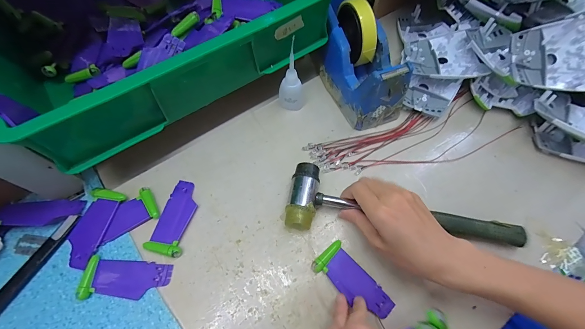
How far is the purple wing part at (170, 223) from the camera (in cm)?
32.2
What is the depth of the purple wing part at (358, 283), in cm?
29.4
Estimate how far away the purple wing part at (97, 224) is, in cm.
31.3
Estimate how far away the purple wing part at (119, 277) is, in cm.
28.9
